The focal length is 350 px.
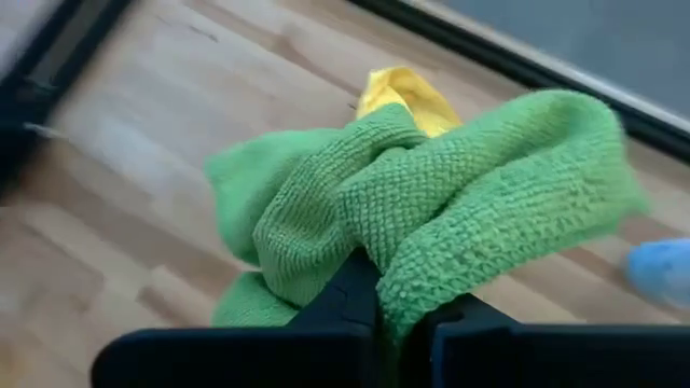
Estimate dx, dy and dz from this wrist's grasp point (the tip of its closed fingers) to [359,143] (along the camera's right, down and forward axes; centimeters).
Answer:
(-0.7, -3.5, 0.5)

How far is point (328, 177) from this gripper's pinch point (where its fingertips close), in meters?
0.03

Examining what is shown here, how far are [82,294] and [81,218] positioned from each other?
0.274 feet

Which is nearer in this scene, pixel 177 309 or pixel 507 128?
pixel 507 128

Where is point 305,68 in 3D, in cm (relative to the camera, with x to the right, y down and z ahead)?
(-4.9, -14.1, 38.8)

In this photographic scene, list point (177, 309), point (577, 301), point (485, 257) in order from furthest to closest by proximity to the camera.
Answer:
point (177, 309) > point (577, 301) > point (485, 257)

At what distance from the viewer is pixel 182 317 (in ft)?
1.18

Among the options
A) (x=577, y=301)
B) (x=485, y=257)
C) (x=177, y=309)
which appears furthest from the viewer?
(x=177, y=309)

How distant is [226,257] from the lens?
0.36 m

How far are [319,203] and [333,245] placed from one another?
0.01 meters

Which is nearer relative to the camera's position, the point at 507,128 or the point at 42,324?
the point at 507,128

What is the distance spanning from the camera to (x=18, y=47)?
41.6cm

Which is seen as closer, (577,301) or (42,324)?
(577,301)

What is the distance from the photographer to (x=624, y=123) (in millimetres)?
337

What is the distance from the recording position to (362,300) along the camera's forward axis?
6.7cm

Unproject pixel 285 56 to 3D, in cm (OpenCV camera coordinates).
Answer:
(-7.3, -15.6, 39.3)

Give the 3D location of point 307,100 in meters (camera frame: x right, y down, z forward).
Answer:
(-0.046, -0.103, 0.382)

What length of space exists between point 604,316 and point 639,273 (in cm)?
5.0

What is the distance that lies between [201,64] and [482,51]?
1.029ft

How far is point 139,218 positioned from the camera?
1.247 ft

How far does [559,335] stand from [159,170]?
0.42m

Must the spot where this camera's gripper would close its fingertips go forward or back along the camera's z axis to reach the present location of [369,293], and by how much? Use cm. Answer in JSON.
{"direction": "back", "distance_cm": 3.9}

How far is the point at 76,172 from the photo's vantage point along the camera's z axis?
1.300 ft

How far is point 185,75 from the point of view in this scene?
1.319 feet

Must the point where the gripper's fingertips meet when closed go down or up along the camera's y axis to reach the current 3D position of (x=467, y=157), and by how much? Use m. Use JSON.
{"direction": "up", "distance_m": 0.028}

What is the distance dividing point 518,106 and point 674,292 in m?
0.30

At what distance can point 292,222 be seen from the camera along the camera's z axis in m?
0.12
